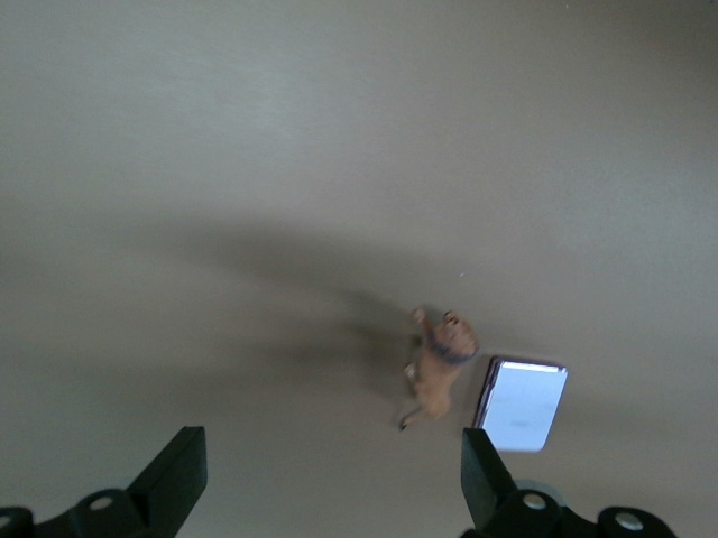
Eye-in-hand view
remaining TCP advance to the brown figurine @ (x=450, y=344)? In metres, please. 0.147 metres.
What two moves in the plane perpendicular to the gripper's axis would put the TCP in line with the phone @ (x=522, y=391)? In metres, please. Right by 0.157 metres and down by 0.067 metres.
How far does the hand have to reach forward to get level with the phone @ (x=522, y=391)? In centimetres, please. 23.0 centimetres.
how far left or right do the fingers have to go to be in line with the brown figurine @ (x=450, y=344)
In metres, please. Right by 0.073 metres.
